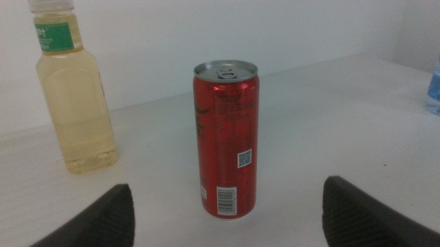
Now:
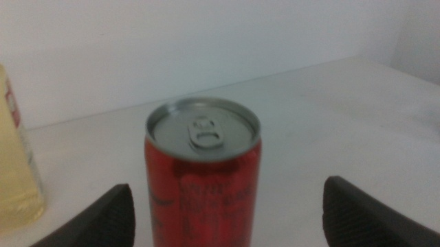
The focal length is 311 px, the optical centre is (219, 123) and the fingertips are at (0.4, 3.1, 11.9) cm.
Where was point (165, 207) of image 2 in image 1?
[205, 114]
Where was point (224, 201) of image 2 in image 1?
[238, 107]
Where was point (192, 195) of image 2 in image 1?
[220, 103]
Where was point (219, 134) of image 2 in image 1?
[234, 73]
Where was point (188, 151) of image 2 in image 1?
[217, 79]
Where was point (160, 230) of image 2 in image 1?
[202, 131]
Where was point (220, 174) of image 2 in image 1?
[234, 90]
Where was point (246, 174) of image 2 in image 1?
[249, 93]
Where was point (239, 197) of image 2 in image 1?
[246, 107]
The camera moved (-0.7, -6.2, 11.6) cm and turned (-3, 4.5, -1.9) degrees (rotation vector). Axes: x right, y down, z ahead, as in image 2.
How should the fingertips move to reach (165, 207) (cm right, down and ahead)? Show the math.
Match in image 1: (205, 114)
Lens distortion: small
Without the rotation = (205, 114) rotated by (3, -4.5, 1.9) degrees = (181, 97)
Shift in y = 97 - 207 = -110 px
Pixels from centre = 97 - 123 = -26 px
Depth = (focal length · move down - pixels from centre · move ahead) / shift = (311 · (-6.2) - (-26) · 11.6) / (-110) = (-1928.2 - (-301.6)) / (-110) = -1626.6 / (-110) = 14.8 cm
Right of the camera = (x - centre x) · depth / focal length = (165 - 219) · 14.8 / 311 = -2.6 cm
Down from the camera = (y - centre y) · depth / focal length = (207 - 123) · 14.8 / 311 = 4.0 cm
Offset = (right, down, depth) - fingertips = (-2.6, 4.0, 14.8) - (0.4, 3.1, 11.9) = (-3.0, 0.9, 2.9) cm
Between the fingers? no
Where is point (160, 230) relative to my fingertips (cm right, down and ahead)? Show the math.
Match in image 1: (202, 131)
Lens distortion: small
Without the rotation = (202, 131) rotated by (3, -4.5, 1.9) degrees = (177, 114)
Shift in y = 114 - 230 = -116 px
Pixels from centre = 114 - 123 = -9 px
Depth = (focal length · move down - pixels from centre · move ahead) / shift = (311 · (-6.2) - (-9) · 11.6) / (-116) = (-1928.2 - (-104.4)) / (-116) = -1823.8 / (-116) = 15.7 cm
Right of the camera = (x - centre x) · depth / focal length = (160 - 219) · 15.7 / 311 = -3.0 cm
Down from the camera = (y - centre y) · depth / focal length = (230 - 123) · 15.7 / 311 = 5.4 cm
Offset = (right, down, depth) - fingertips = (-3.0, 5.4, 15.7) - (0.4, 3.1, 11.9) = (-3.4, 2.3, 3.8) cm
Between the fingers? no
